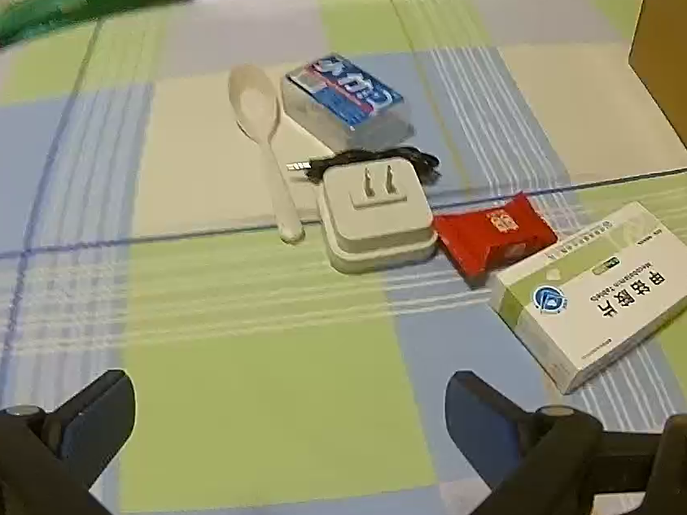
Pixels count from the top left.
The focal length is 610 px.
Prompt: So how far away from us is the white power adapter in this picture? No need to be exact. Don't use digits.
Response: thirty-four centimetres

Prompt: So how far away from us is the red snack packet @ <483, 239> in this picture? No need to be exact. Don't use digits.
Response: thirty-three centimetres

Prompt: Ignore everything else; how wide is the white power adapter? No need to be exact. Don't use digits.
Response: six centimetres

